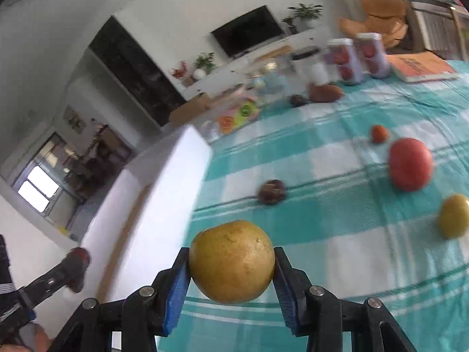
closest to cam between the dark fruit at pixel (x=271, y=191) and the yellow pear? The yellow pear.
What is the depth value of the small red fruit at pixel (x=379, y=133)? 23.9cm.
Any idea how wide the dark fruit at pixel (x=271, y=191) is? 4.5cm.
How wide must the gripper open to fit around the yellow pear? 4.4cm.
